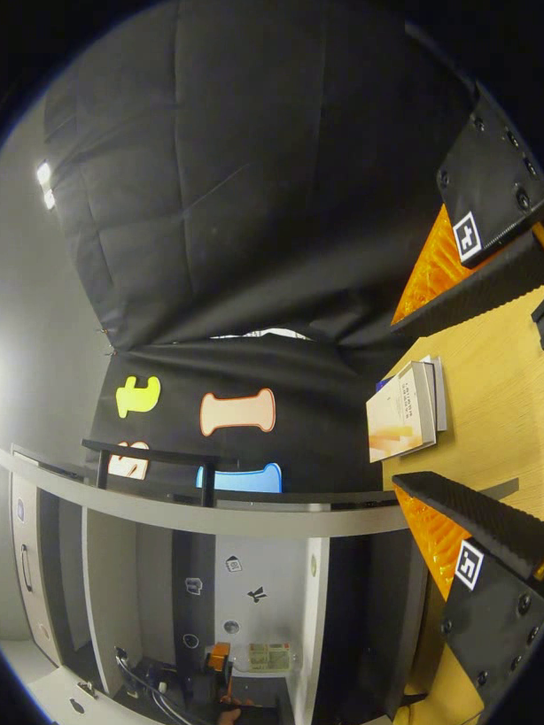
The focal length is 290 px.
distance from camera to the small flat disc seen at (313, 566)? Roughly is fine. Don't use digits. Thirty-five centimetres.
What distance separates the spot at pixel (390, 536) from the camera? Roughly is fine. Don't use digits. Forty-five centimetres.
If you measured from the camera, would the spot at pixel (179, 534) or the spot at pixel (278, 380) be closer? The spot at pixel (179, 534).
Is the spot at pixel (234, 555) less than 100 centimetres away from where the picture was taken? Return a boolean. True
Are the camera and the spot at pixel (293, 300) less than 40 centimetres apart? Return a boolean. False
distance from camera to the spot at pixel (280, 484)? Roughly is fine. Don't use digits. Seventy-five centimetres.
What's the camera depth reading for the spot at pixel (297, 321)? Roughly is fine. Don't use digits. One hundred four centimetres.
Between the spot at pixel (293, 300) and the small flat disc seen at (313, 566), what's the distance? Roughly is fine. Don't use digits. Seventy-nine centimetres.
